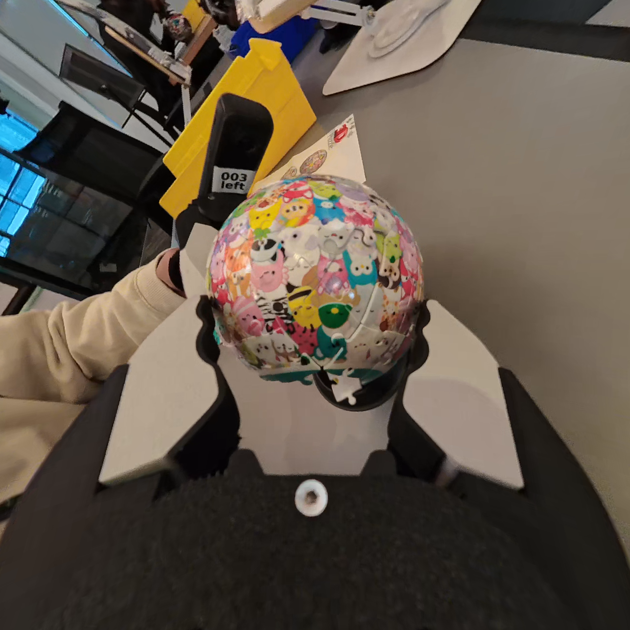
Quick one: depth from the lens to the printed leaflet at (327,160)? Estimated at 366 mm.
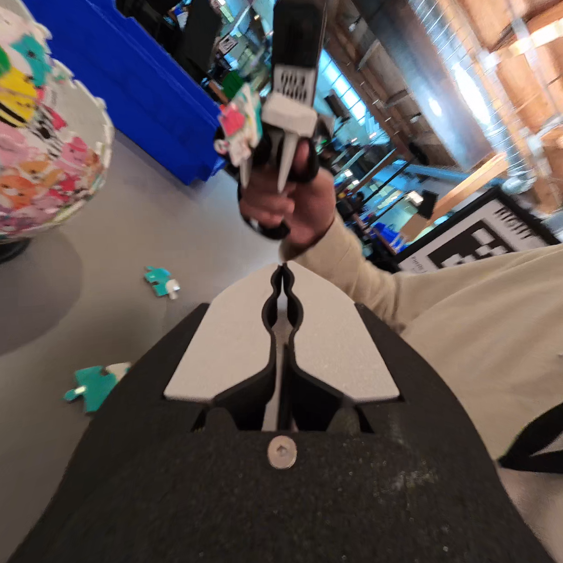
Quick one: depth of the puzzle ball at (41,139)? Estimated at 102 mm.
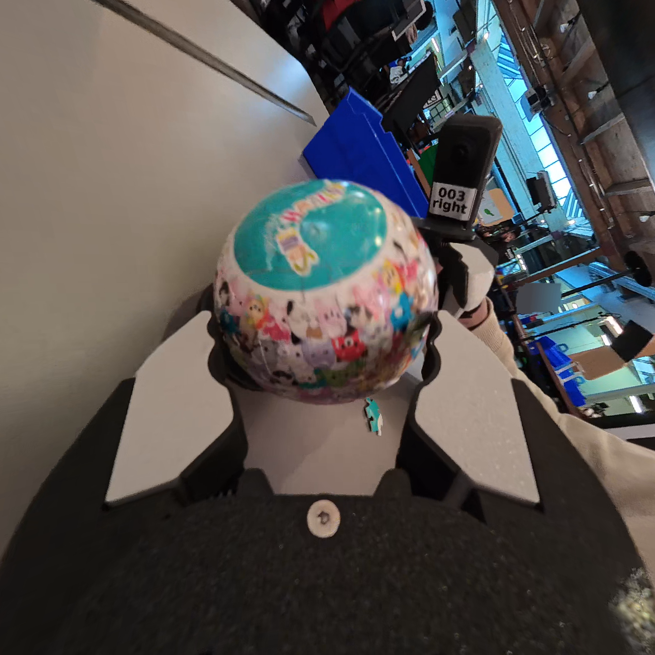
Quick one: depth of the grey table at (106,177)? Estimated at 168 mm.
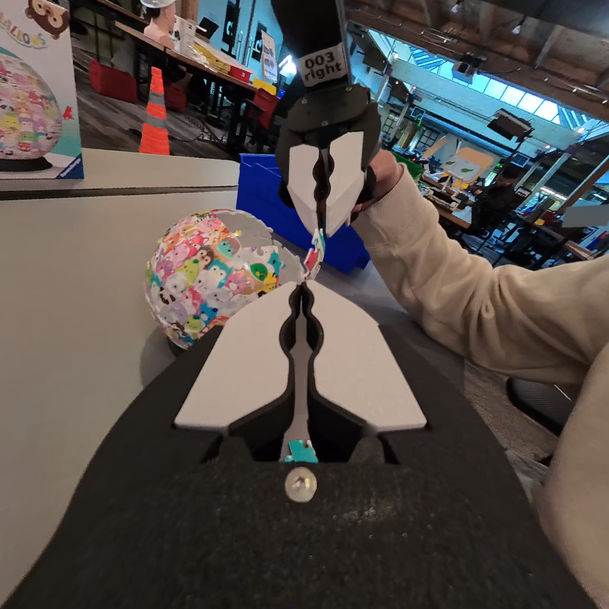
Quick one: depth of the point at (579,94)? Estimated at 4766 mm.
